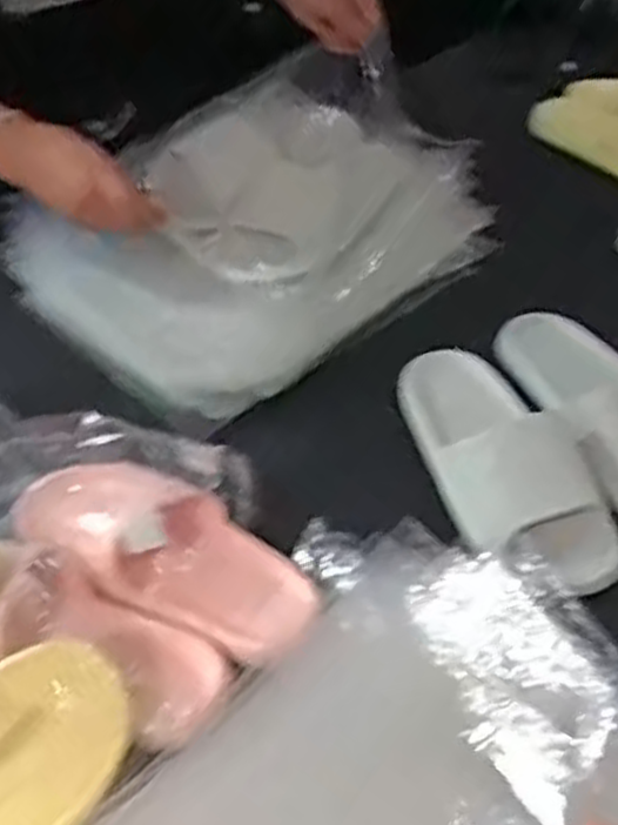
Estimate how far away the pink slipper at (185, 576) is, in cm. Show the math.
Edge pixels: (33, 484), (309, 622)
Real size across the line of sight ≈ 22.9 cm
Size in pixels = √((309 − 33)² + (622 − 484)²) = 309 px
Focal length ≈ 930 px
Distance = focal length × real size / size in pixels = 930 × 22.9 / 309 = 68.9 cm
